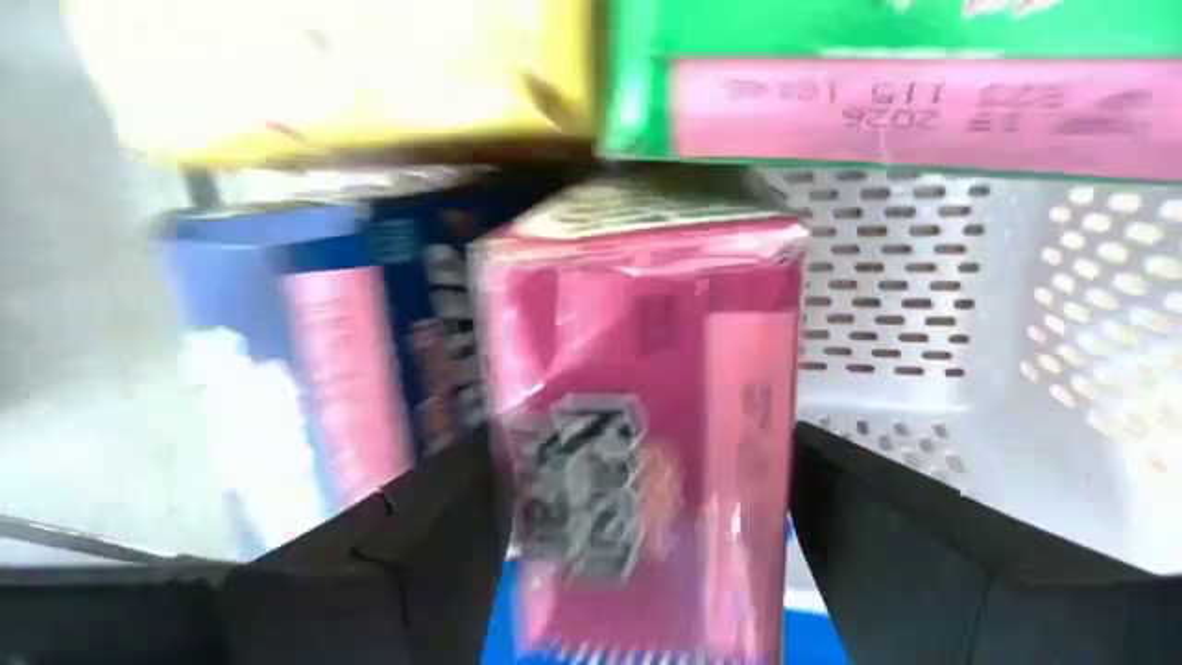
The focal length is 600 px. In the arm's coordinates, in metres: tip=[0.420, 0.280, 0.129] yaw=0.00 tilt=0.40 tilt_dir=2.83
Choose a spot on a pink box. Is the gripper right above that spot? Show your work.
Pink box: at (638, 425)
Where the gripper would land: (651, 443)
Offset right in the image ≈ 0.007 m (measured parallel to the ground, though from here the point appears left of the landing spot)
Offset up in the image ≈ 0.015 m
Image right, in the arm's axes = (cos(yaw), sin(yaw)) = (cos(0.00), sin(0.00)) = (1.000, 0.000)
Image up, in the arm's axes = (-sin(yaw), cos(yaw)) = (0.000, 1.000)
Move = offset right × image right + offset up × image up = 0.007 × (1.000, 0.000) + 0.015 × (0.000, 1.000) = (0.007, 0.015) m
New position = tip + move = (0.420, 0.280) + (0.007, 0.015) = (0.427, 0.295) m
Distance to move = √(0.007² + 0.015²) = 0.017 m
Lined up (within 0.02 m)? 0.017 < 0.02, so yes
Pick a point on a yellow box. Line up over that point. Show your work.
Yellow box: at (335, 76)
Where the gripper would land: (651, 443)
Offset right in the image ≈ -0.031 m
Offset up in the image ≈ 0.059 m
Image right, in the arm's axes = (cos(yaw), sin(yaw)) = (cos(0.00), sin(0.00)) = (1.000, 0.000)
Image up, in the arm's axes = (-sin(yaw), cos(yaw)) = (0.000, 1.000)
Move = offset right × image right + offset up × image up = -0.031 × (1.000, 0.000) + 0.059 × (0.000, 1.000) = (-0.031, 0.059) m
New position = tip + move = (0.420, 0.280) + (-0.031, 0.059) = (0.389, 0.339) m
Distance to move = √((-0.031)² + 0.059²) = 0.067 m
Lined up before the move (within 0.02 m)? 0.067 ≥ 0.02, so no
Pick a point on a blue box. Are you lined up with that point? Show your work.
Blue box: at (316, 351)
Where the gripper would land: (651, 443)
Offset right in the image ≈ -0.042 m
Offset up in the image ≈ 0.022 m
Image right, in the arm's axes = (cos(yaw), sin(yaw)) = (cos(0.00), sin(0.00)) = (1.000, 0.000)
Image up, in the arm's axes = (-sin(yaw), cos(yaw)) = (0.000, 1.000)
Move = offset right × image right + offset up × image up = -0.042 × (1.000, 0.000) + 0.022 × (0.000, 1.000) = (-0.042, 0.022) m
New position = tip + move = (0.420, 0.280) + (-0.042, 0.022) = (0.378, 0.302) m
Distance to move = √((-0.042)² + 0.022²) = 0.047 m
Lined up (within 0.02 m)? 0.047 ≥ 0.02, so no
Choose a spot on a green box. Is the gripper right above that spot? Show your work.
Green box: at (887, 84)
Where the gripper would land: (651, 443)
Offset right in the image ≈ 0.033 m
Offset up in the image ≈ 0.055 m
Image right, in the arm's axes = (cos(yaw), sin(yaw)) = (cos(0.00), sin(0.00)) = (1.000, 0.000)
Image up, in the arm's axes = (-sin(yaw), cos(yaw)) = (0.000, 1.000)
Move = offset right × image right + offset up × image up = 0.033 × (1.000, 0.000) + 0.055 × (0.000, 1.000) = (0.033, 0.055) m
New position = tip + move = (0.420, 0.280) + (0.033, 0.055) = (0.453, 0.335) m
Distance to move = √(0.033² + 0.055²) = 0.064 m
Lined up (within 0.02 m)? 0.064 ≥ 0.02, so no
